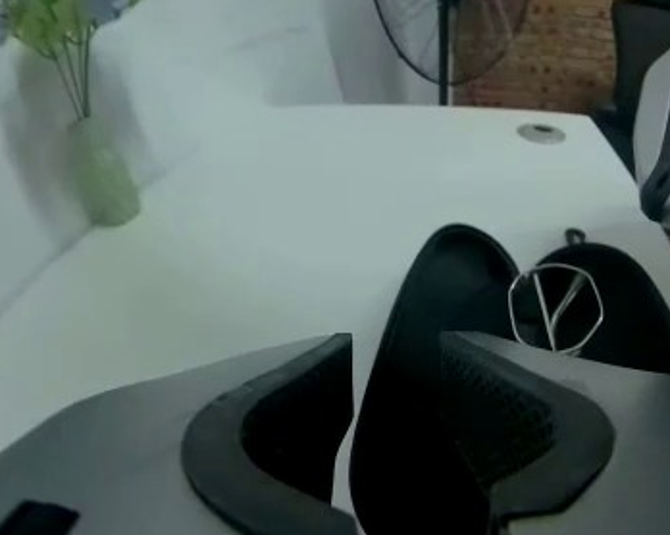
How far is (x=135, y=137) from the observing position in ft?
1.136

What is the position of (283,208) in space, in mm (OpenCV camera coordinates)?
(-51, -57, 287)

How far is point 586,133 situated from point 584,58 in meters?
1.478

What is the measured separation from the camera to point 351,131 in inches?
14.99

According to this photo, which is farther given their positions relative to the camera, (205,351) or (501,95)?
(501,95)

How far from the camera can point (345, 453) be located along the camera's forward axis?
14.6 cm

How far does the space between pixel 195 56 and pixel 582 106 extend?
6.126 ft

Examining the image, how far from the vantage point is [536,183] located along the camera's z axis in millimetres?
232

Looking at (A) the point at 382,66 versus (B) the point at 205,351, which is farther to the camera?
(A) the point at 382,66

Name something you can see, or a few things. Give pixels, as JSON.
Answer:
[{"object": "raised lid", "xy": [439, 472]}, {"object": "glasses", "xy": [555, 306]}]

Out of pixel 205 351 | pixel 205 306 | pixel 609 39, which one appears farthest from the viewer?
pixel 609 39

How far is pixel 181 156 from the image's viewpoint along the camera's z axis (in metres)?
0.417

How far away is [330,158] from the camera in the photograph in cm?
33.8

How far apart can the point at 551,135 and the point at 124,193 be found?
53.2 cm

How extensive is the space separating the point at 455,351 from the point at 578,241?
17.8 centimetres

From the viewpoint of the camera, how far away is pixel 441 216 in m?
0.235

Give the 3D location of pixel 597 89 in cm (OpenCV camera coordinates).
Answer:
(143.7, -91.1, 99.2)

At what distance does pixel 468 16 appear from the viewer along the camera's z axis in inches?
26.32
